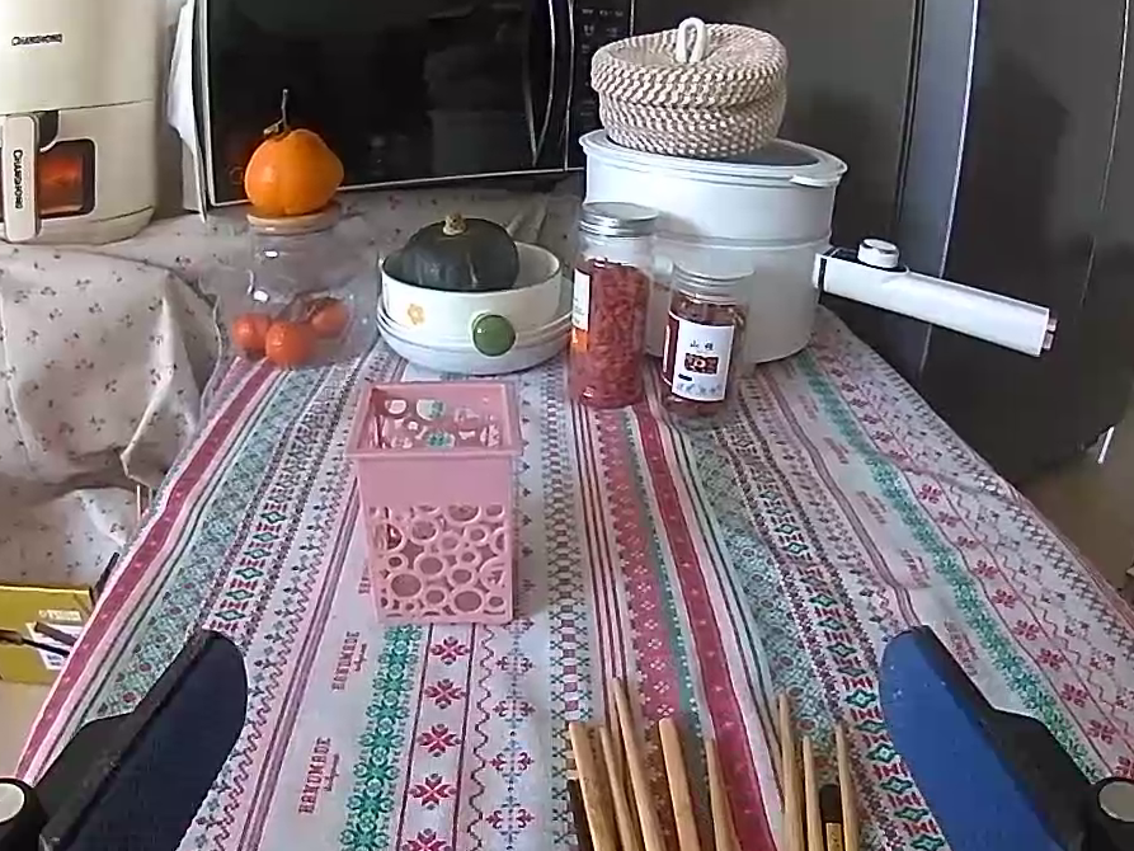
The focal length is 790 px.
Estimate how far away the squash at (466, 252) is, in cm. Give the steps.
Real size: about 10.6 cm
Edge pixels: (395, 252), (518, 252)
Apparent size = 518 - 395 = 123 px
Depth = focal length * real size / apparent size = 790 * 10.6 / 123 = 68.1 cm
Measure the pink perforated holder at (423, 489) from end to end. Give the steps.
Real size: about 12.3 cm
Edge pixels: (434, 384), (434, 621)
Apparent size = 621 - 384 = 237 px
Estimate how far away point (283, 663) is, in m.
0.356
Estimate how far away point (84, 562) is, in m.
0.740
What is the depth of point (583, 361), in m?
0.610
